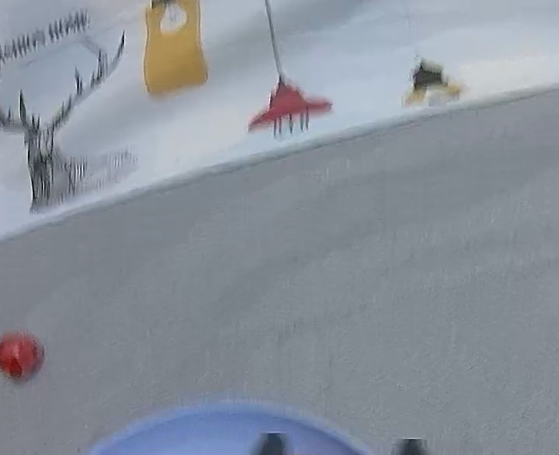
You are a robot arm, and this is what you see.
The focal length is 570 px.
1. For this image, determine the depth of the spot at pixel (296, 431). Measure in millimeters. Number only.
254
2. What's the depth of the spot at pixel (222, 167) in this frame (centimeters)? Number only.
50.6
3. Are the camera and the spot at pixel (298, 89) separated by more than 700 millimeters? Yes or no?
no
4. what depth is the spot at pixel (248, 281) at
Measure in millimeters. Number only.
376
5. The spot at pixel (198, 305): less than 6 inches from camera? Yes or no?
no
